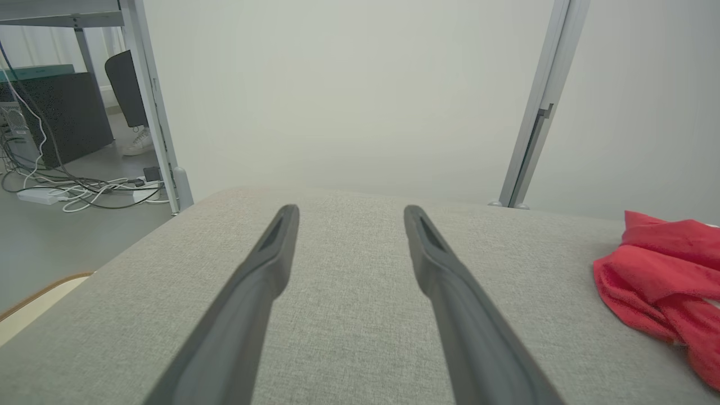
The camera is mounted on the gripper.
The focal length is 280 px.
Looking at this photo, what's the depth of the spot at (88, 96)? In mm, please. 1535 mm
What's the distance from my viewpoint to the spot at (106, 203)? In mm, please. 1190 mm
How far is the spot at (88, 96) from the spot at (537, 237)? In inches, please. 89.2 in
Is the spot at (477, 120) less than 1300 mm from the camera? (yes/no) Yes
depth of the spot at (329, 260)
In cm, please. 30.6 cm
